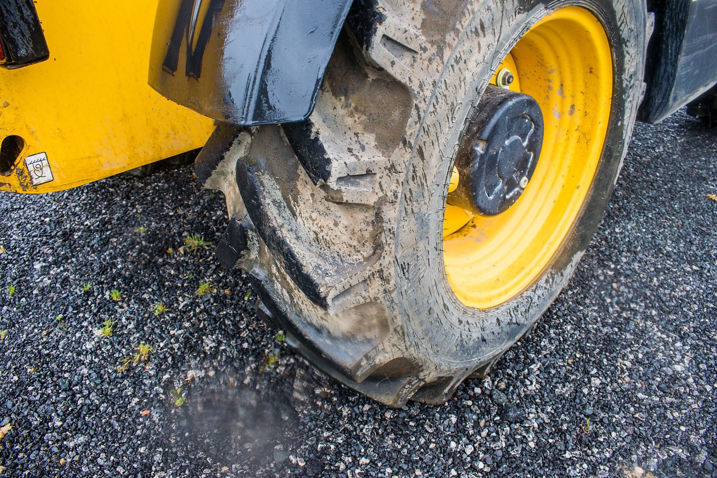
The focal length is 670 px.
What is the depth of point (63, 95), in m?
1.221
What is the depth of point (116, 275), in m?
1.611
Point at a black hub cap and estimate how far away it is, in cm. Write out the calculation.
Position in the image: (498, 152)
Edge pixels: (477, 213), (518, 93)
Size in pixels = sqrt((518 - 477)^2 + (213 - 93)^2) = 127 px
Actual size: about 22.5 cm
Distance from the camera = focal length * actual size / size in pixels = 670 * 22.5 / 127 = 118.7 cm
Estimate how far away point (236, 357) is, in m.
1.416
